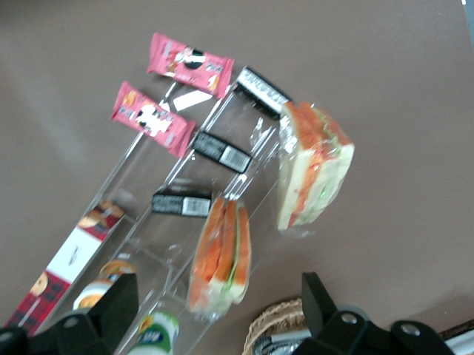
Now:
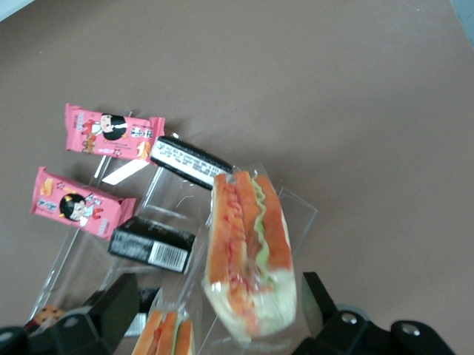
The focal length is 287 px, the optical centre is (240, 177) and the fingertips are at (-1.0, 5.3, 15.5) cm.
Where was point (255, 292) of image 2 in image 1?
[326, 160]
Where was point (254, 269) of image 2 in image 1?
[329, 145]
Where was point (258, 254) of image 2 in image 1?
[331, 139]
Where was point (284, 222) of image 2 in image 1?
[341, 131]
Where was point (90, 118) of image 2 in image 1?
[176, 48]
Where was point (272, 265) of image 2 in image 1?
[341, 143]
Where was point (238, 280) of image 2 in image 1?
[319, 150]
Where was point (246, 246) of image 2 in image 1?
[320, 136]
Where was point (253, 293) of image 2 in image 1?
[327, 159]
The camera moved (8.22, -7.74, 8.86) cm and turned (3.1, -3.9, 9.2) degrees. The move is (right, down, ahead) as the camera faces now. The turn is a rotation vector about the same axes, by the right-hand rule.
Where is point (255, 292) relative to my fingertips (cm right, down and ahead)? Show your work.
In image 1: (326, 160)
Lens distortion: small
With the camera's turn undone = (326, 160) rotated by (-3.1, 3.9, -9.2) degrees = (345, 160)
Parallax in y = 160 - 292 = -132 px
Pixels from centre = 160 - 177 = -17 px
Depth = (focal length · move down - pixels from centre · move ahead) / parallax = (287 · (-7.74) - (-17) · 8.86) / (-132) = (-2221.38 - (-150.62)) / (-132) = -2070.76 / (-132) = 15.7 cm
Right of the camera = (x - centre x) · depth / focal length = (255 - 240) · 15.7 / 287 = 0.8 cm
Down from the camera = (y - centre y) · depth / focal length = (292 - 177) · 15.7 / 287 = 6.3 cm
Offset = (right, down, depth) - fingertips = (0.8, 6.3, 15.7) - (-1.0, 5.3, 15.5) = (1.8, 1.0, 0.2) cm
Would the fingertips close on that exact spot? maybe
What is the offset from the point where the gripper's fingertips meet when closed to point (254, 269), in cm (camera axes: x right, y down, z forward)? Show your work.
In image 1: (329, 145)
Lens distortion: small
With the camera's turn undone = (329, 145) rotated by (-3.1, 3.9, -9.2) degrees = (345, 144)
Parallax in y = 144 - 269 = -125 px
Pixels from centre = 144 - 177 = -33 px
Depth = (focal length · move down - pixels from centre · move ahead) / parallax = (287 · (-7.74) - (-33) · 8.86) / (-125) = (-2221.38 - (-292.38)) / (-125) = -1929 / (-125) = 15.4 cm
Right of the camera = (x - centre x) · depth / focal length = (254 - 240) · 15.4 / 287 = 0.8 cm
Down from the camera = (y - centre y) · depth / focal length = (269 - 177) · 15.4 / 287 = 4.9 cm
Offset = (right, down, depth) - fingertips = (0.8, 4.9, 15.4) - (-1.0, 5.3, 15.5) = (1.8, -0.4, -0.1) cm
Would the fingertips close on that exact spot? yes
